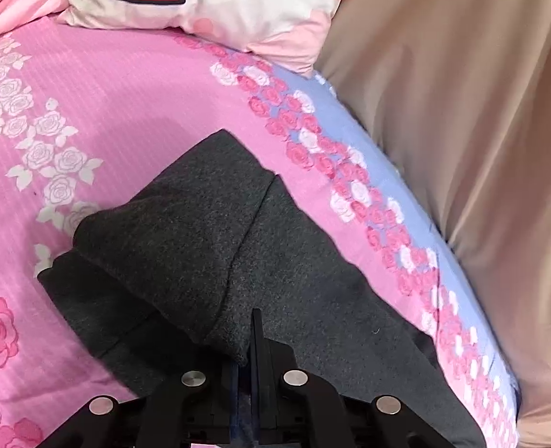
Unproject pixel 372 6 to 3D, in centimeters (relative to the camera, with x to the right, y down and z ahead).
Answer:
(14.6, -31.0, 32.1)

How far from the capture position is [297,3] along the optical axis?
28.6cm

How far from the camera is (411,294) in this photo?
333 millimetres

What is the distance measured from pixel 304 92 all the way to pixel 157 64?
213mm

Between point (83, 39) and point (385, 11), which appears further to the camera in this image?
point (385, 11)

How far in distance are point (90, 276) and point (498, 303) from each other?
613 mm

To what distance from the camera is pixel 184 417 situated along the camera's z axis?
61 millimetres

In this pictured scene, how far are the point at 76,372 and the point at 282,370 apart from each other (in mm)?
111

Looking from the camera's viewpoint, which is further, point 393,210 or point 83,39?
point 393,210

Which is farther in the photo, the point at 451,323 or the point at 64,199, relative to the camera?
the point at 451,323

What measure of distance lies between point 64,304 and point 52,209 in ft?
0.20

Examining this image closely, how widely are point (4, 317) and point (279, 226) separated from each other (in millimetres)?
175

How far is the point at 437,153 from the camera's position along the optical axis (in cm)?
39.5

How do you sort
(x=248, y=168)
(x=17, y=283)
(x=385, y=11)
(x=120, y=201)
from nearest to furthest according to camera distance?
(x=17, y=283), (x=120, y=201), (x=248, y=168), (x=385, y=11)

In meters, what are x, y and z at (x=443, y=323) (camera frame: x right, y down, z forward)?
(0.249, 0.138, 0.365)

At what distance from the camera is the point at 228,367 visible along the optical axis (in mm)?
86

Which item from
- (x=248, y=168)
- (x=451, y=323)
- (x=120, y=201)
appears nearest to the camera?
(x=120, y=201)

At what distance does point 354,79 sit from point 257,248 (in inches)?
14.77

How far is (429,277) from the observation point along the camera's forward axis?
0.38m

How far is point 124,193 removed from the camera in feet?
0.57

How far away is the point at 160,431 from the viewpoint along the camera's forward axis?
0.170 ft

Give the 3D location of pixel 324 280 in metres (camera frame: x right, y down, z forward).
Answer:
(0.036, 0.041, 0.212)

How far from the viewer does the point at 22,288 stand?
111 millimetres
